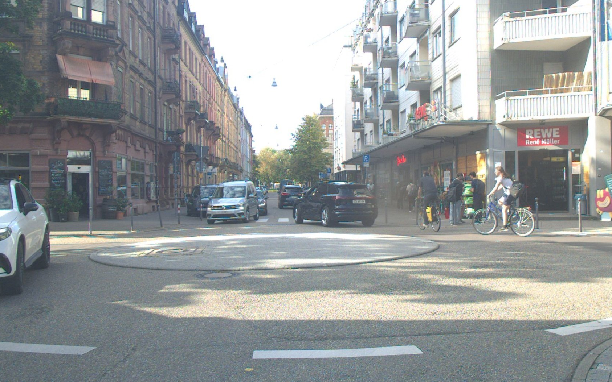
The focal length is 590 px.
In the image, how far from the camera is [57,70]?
27014 millimetres

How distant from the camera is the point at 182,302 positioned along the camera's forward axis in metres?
7.47

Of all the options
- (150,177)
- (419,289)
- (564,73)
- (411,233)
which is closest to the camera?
(419,289)

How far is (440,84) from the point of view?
91.0ft

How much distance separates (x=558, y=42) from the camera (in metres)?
21.4

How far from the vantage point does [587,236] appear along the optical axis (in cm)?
1506

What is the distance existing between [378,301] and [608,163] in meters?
15.9

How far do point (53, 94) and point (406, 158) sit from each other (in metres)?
20.7

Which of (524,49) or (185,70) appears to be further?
(185,70)

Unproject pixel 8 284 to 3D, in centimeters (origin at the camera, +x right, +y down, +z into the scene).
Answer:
(-468, 140, 946)

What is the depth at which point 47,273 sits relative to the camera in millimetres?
10535

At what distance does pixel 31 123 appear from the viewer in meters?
26.7

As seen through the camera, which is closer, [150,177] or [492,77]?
[492,77]

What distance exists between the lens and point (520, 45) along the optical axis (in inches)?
854

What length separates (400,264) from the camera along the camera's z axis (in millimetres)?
10338

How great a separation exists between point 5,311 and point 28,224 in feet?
4.60

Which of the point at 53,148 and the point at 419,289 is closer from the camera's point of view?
the point at 419,289

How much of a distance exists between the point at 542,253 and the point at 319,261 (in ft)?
14.7

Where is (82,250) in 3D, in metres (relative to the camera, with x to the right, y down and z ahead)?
(-5.38, 1.38, 14.37)

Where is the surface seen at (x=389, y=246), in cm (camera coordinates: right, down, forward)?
(181, 115, 1266)

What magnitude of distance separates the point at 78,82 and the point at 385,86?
21.9 meters

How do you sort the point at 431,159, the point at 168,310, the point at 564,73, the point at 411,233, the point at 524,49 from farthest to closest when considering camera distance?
the point at 431,159, the point at 524,49, the point at 564,73, the point at 411,233, the point at 168,310

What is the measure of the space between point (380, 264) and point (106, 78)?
2165cm
